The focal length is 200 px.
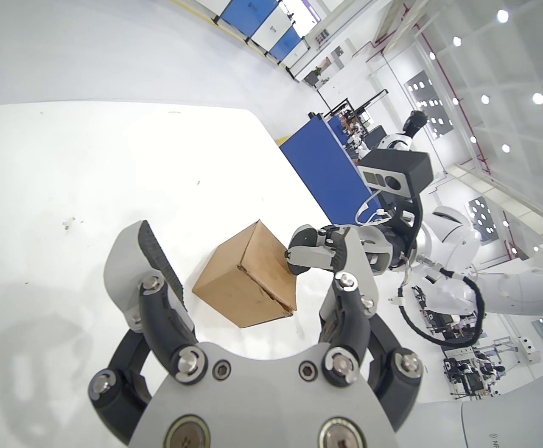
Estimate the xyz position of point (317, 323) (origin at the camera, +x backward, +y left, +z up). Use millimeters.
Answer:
(-387, -102, -180)

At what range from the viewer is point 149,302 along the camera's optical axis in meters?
0.07

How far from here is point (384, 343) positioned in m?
0.08

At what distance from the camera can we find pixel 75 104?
21.6 centimetres

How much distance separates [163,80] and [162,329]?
2123 millimetres

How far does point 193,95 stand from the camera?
71.82 inches

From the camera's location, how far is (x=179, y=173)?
0.963 ft

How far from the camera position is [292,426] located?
0.05m

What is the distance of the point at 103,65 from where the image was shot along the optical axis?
3.855 feet

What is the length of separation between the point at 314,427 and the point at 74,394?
17.4cm

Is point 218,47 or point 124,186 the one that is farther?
point 218,47

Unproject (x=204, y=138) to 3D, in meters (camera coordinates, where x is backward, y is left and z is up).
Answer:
(-0.383, 0.114, 0.173)

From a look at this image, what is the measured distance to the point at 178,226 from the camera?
253mm

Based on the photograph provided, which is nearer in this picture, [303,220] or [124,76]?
[303,220]

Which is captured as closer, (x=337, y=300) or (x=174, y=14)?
(x=337, y=300)

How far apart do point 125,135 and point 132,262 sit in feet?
0.83

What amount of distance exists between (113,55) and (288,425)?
2.03m

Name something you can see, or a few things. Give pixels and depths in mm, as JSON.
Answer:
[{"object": "black bracket", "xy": [407, 212], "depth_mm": 242}]
